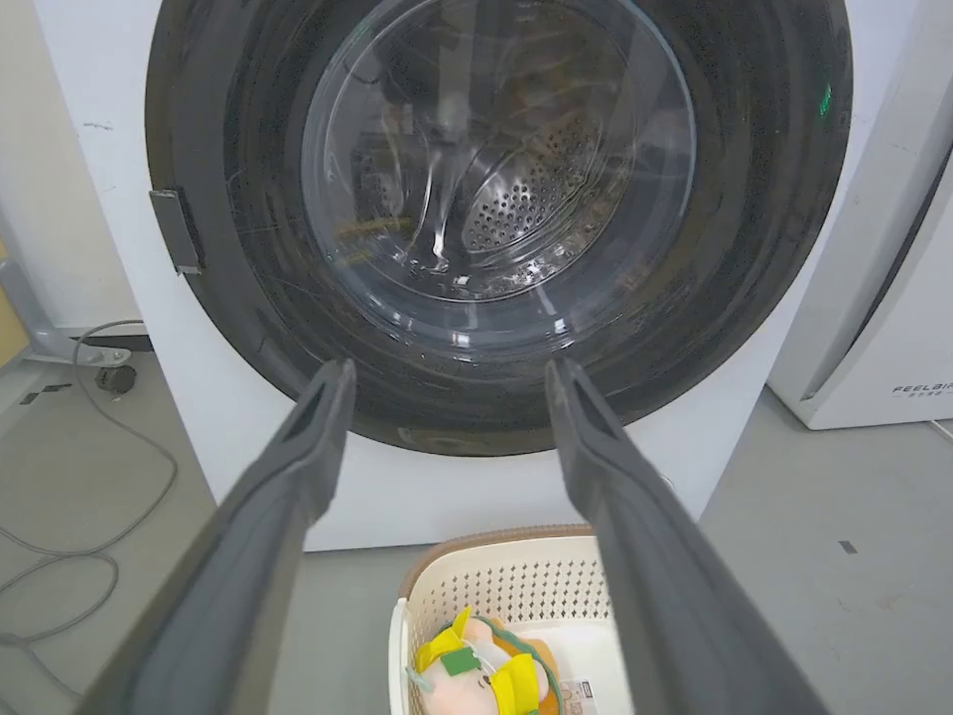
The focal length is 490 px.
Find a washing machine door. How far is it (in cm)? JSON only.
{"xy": [753, 198], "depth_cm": 35.9}
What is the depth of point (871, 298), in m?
0.69
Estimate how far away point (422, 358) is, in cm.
46.0
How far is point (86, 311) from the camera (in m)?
0.97
